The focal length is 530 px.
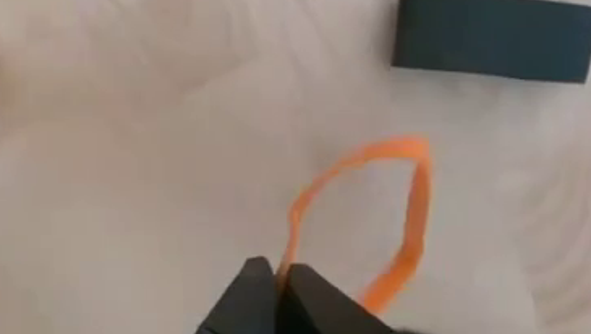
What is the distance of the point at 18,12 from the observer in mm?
130

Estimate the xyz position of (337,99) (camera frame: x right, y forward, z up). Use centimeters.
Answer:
(1.1, 15.3, 1.9)

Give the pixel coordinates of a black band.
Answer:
[496, 36]

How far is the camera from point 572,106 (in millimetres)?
168

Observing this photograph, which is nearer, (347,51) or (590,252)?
(347,51)

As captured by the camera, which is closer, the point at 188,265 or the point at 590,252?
the point at 188,265

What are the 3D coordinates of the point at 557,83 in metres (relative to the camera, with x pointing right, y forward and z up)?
(0.077, 0.165, 0.024)

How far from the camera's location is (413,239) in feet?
0.550

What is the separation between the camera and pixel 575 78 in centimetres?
15.2

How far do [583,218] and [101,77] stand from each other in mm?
155

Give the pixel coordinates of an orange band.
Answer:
(360, 229)

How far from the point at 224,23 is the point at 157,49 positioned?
1.9cm

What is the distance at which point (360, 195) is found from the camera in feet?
0.528

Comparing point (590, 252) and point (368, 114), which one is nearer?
point (368, 114)

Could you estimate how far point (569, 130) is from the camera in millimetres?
169

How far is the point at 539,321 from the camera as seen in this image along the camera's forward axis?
0.184 meters

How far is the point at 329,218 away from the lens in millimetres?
161

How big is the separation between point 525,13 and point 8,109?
13.8cm

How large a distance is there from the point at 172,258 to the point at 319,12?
82 mm
